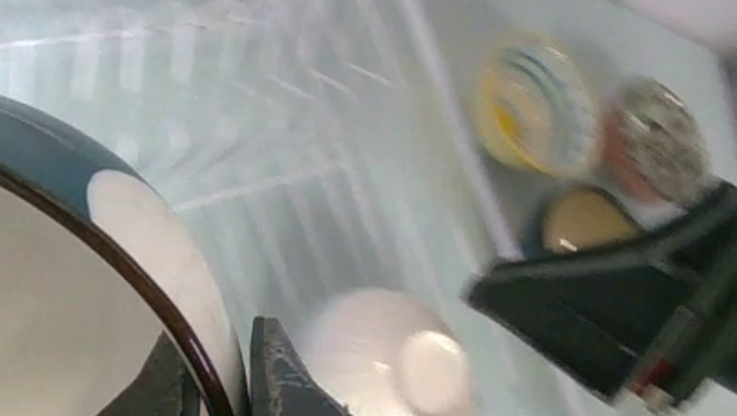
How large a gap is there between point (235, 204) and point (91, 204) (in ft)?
1.283

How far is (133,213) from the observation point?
11.2cm

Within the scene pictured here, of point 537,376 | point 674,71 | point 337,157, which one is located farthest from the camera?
point 674,71

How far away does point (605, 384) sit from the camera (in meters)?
0.354

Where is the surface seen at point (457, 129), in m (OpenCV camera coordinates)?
(0.067, -0.062, 0.641)

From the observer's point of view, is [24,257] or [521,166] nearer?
[24,257]

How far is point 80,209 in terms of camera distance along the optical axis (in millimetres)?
97

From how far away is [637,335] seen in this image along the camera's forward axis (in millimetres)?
351

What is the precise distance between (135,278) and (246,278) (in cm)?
38.4

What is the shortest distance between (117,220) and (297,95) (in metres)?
0.454

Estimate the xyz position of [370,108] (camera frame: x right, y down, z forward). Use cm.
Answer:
(-0.1, -7.4, 59.1)

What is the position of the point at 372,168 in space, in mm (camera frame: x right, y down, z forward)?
(0, -29, 573)

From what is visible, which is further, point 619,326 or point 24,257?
point 619,326

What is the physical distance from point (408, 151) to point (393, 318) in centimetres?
20.2

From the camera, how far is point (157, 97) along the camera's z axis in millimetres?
477

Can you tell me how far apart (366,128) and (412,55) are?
0.091 meters

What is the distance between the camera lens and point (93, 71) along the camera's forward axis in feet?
1.489

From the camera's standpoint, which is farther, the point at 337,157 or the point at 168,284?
the point at 337,157

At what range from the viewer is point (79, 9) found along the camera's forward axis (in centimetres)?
46.0

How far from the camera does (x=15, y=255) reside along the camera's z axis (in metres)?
0.145

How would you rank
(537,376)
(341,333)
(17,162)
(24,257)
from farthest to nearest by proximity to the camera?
(537,376)
(341,333)
(24,257)
(17,162)

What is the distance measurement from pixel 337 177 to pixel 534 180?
206mm

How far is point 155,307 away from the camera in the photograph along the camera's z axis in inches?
3.96
